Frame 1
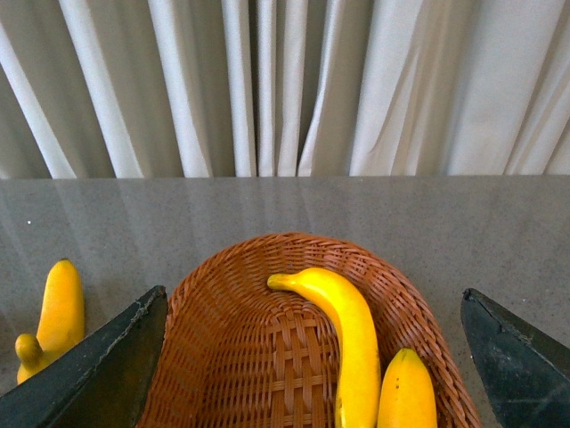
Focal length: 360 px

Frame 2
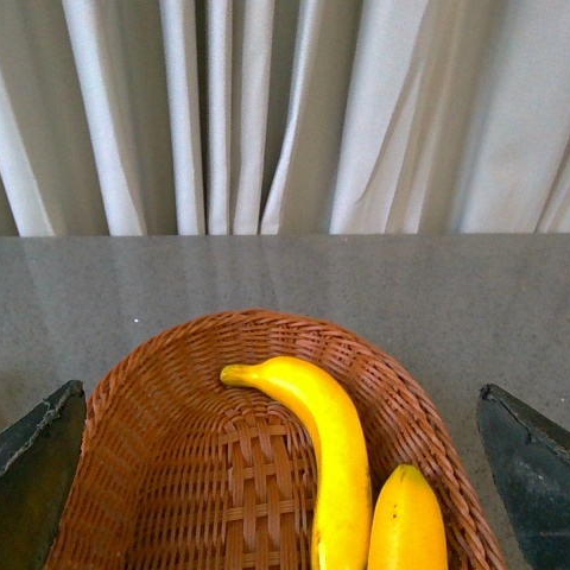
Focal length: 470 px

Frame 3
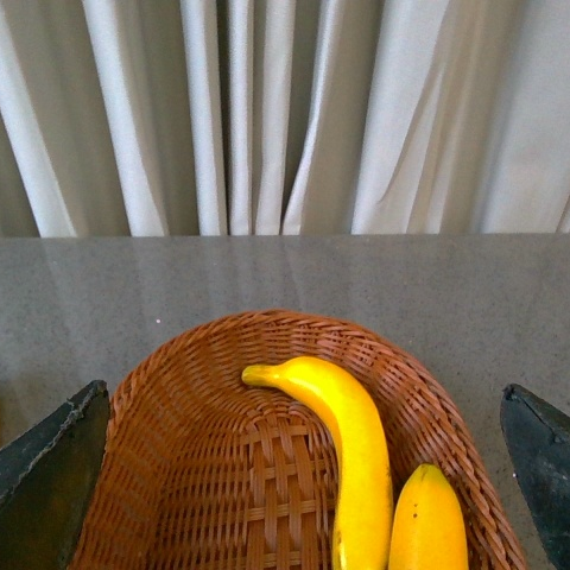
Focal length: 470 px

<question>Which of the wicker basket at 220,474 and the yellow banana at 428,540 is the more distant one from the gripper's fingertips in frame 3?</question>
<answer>the wicker basket</answer>
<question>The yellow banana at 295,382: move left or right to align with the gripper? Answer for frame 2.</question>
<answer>left</answer>
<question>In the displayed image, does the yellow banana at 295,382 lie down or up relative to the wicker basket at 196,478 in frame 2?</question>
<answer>up</answer>
